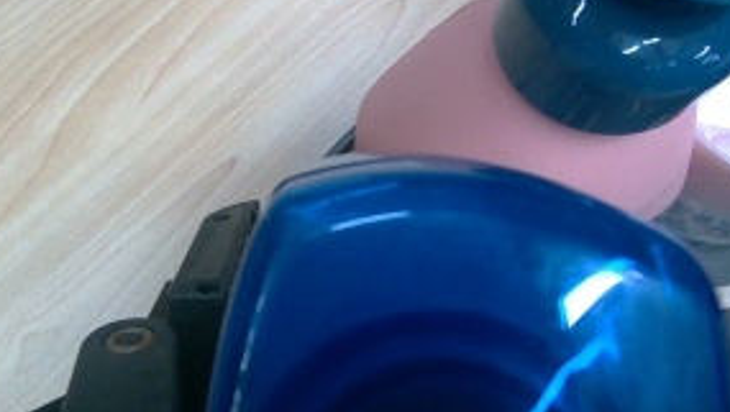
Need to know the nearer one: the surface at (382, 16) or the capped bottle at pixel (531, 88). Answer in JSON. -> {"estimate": "capped bottle at pixel (531, 88)"}
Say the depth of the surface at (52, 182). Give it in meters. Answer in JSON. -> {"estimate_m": 0.209}
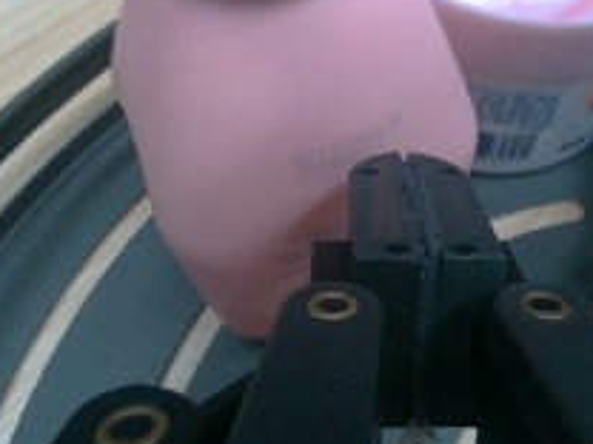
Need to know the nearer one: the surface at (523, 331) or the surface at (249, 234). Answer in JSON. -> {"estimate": "surface at (523, 331)"}
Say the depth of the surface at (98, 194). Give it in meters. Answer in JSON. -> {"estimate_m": 0.205}
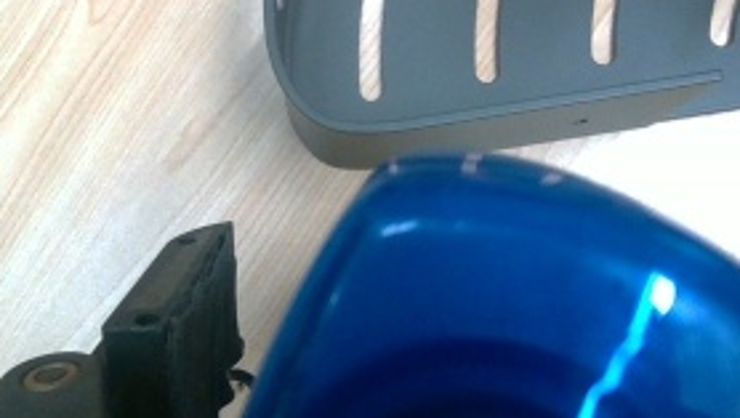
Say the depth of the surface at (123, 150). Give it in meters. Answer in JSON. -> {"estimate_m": 0.200}
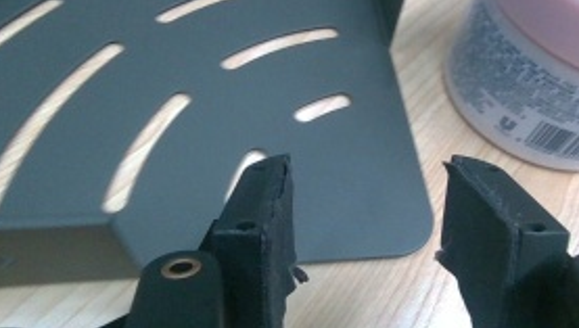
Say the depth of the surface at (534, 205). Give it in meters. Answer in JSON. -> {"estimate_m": 0.079}
